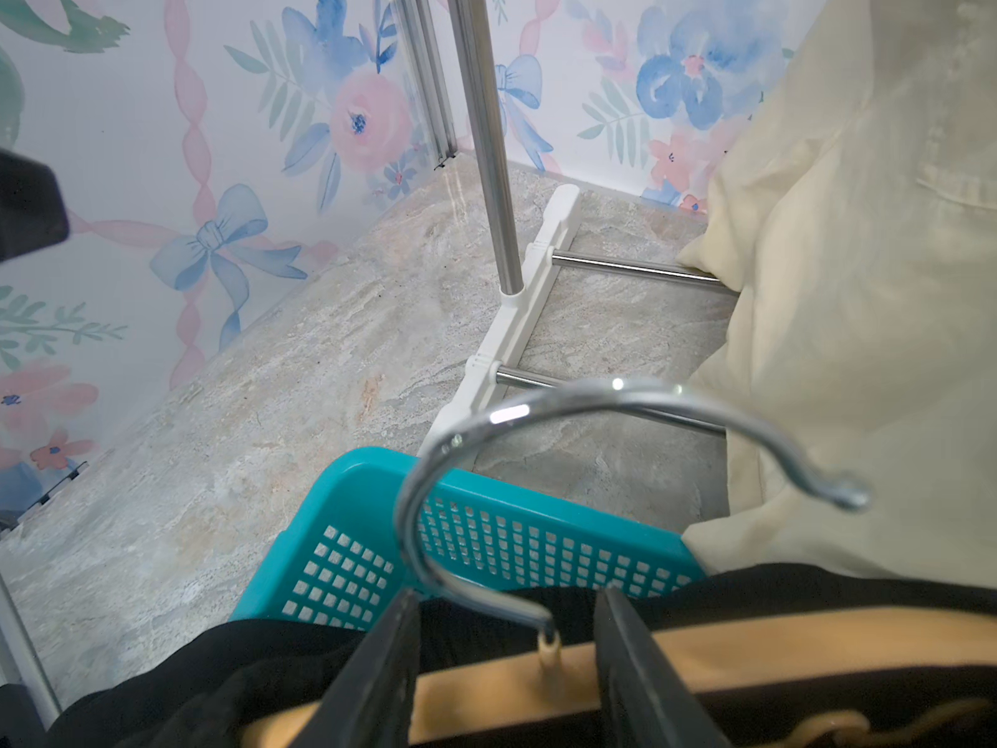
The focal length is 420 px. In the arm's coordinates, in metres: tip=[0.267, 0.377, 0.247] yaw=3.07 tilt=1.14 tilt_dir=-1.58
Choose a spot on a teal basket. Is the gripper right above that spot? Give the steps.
Teal basket: pixel (506, 536)
Spot straight below the gripper: (560, 690)
Gap right in the image: about -0.028 m
Gap up in the image: about 0.071 m
Image right, in the arm's axes = (cos(yaw), sin(yaw)) = (cos(3.07), sin(3.07)) = (-0.997, 0.072)
Image up, in the arm's axes = (-sin(yaw), cos(yaw)) = (-0.072, -0.997)
Move = gap right * image right + gap up * image up = -0.028 * (-0.997, 0.072) + 0.071 * (-0.072, -0.997) = (0.023, -0.073) m
Target = tip + move = (0.267, 0.377) + (0.023, -0.073) = (0.290, 0.304) m
Distance to move = sqrt(0.023^2 + (-0.073)^2) = 0.077 m
Lined up (within 0.02 m)? 0.077 >= 0.02, so no
